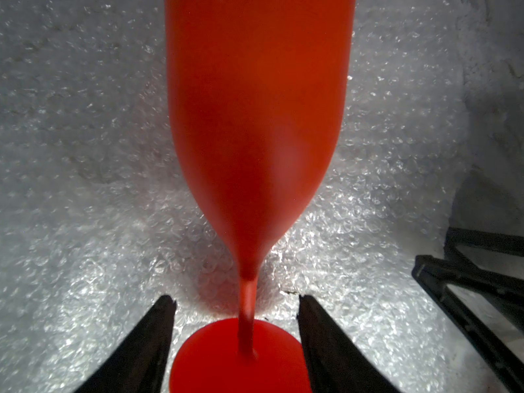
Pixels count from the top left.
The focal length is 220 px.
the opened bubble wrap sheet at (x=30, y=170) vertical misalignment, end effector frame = 3.5 centimetres up
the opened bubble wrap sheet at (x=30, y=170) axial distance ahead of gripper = 6.4 centimetres
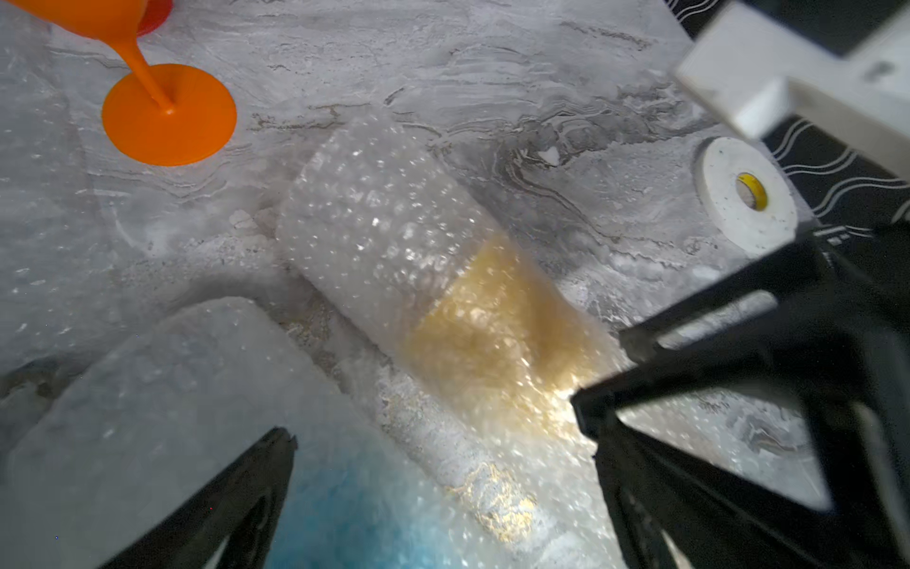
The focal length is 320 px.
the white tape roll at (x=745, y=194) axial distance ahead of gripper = 28.8 centimetres
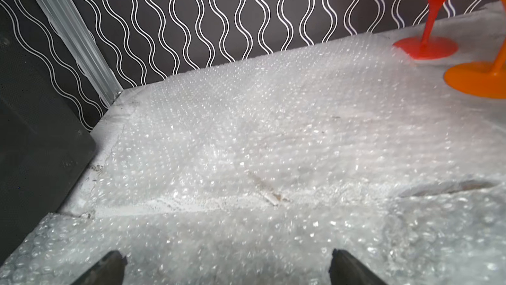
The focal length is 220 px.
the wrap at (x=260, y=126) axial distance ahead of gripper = 19.0 centimetres
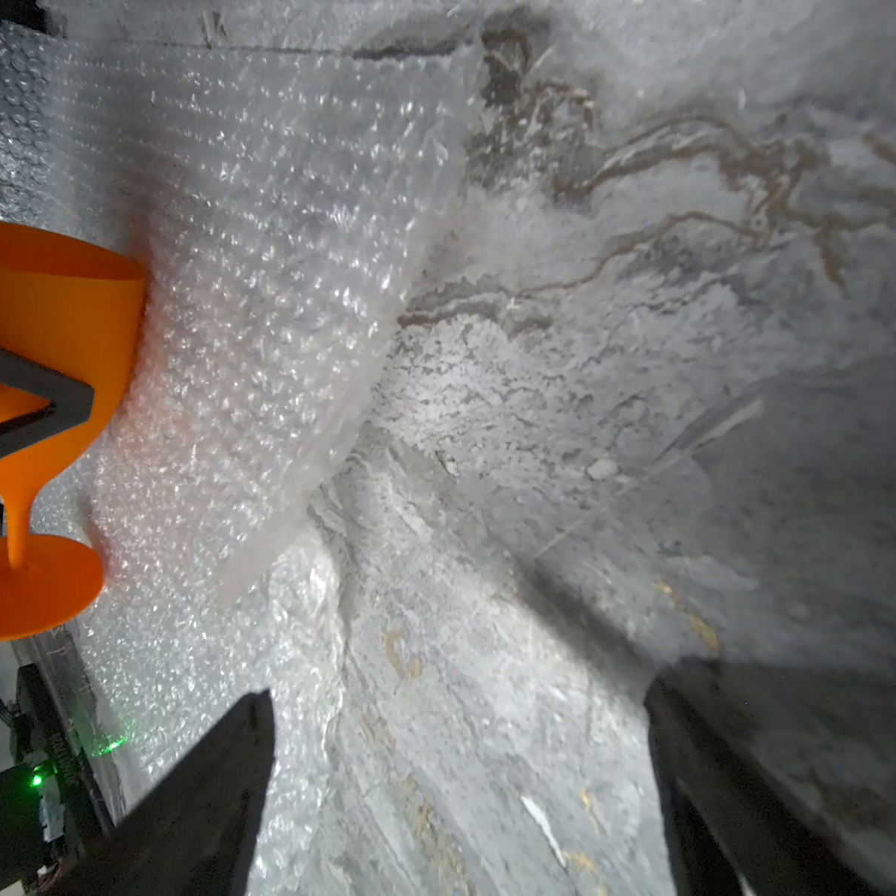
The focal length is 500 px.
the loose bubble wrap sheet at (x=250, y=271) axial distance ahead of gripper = 11.3 centimetres
